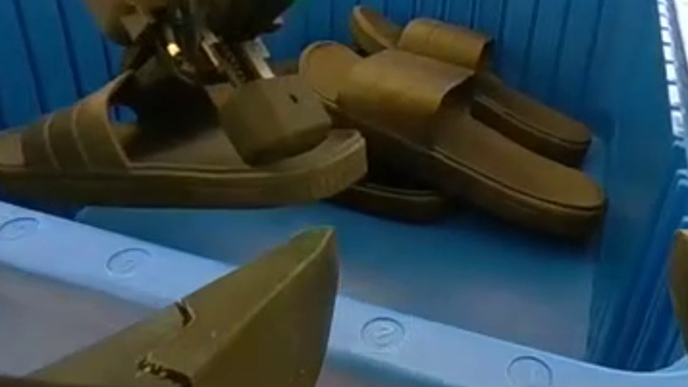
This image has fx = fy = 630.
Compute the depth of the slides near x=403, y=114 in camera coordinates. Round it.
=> ~46 cm
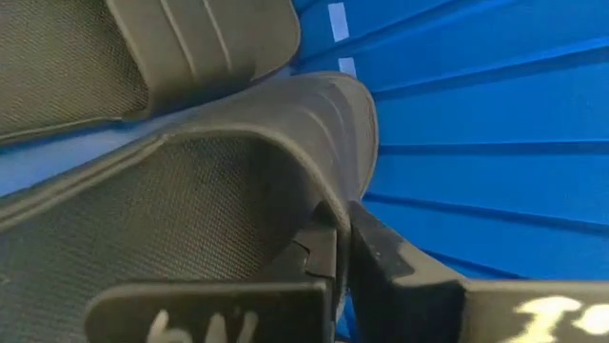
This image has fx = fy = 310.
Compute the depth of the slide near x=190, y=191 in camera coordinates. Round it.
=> ~13 cm
